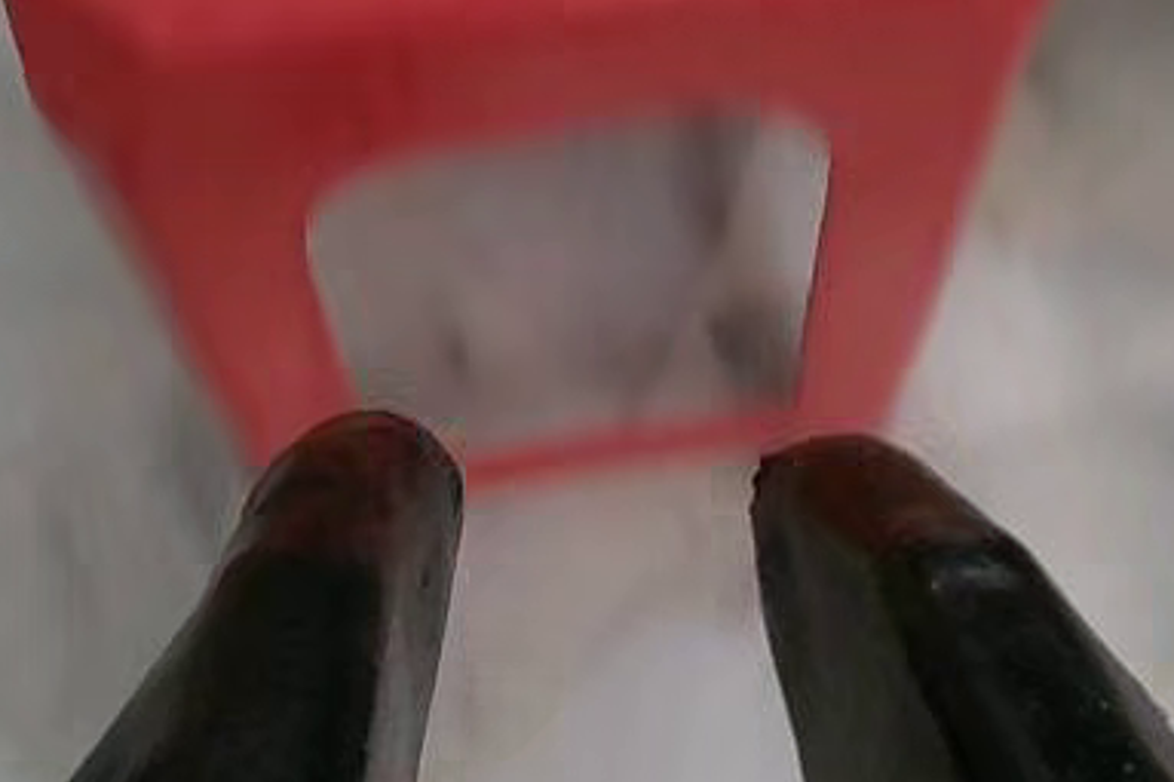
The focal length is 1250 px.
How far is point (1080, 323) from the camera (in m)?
0.764
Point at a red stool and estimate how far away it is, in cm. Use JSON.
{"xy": [246, 26], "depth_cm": 29.9}
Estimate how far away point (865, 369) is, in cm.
51.8
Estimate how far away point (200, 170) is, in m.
0.325
